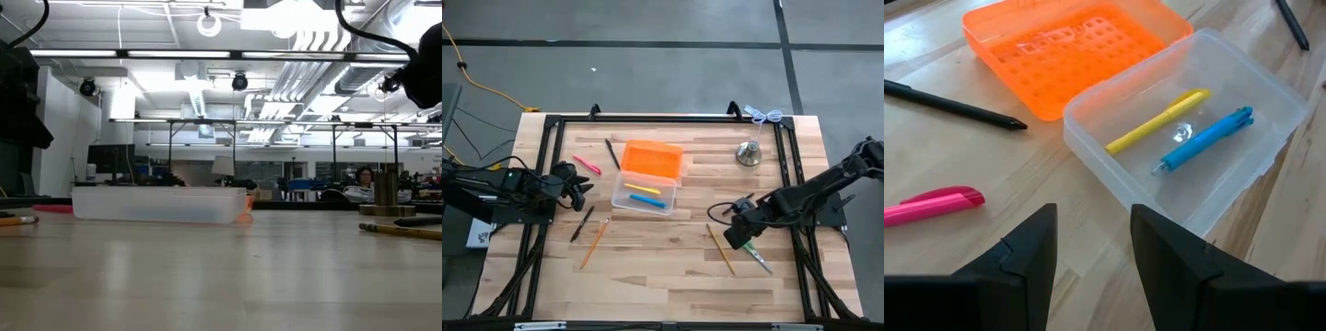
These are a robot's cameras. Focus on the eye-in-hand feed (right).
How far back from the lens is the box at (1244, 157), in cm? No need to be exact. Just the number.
28
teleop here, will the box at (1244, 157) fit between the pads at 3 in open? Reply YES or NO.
NO
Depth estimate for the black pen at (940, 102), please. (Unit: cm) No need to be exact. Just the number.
24
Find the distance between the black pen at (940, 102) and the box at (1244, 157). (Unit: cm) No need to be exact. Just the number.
28
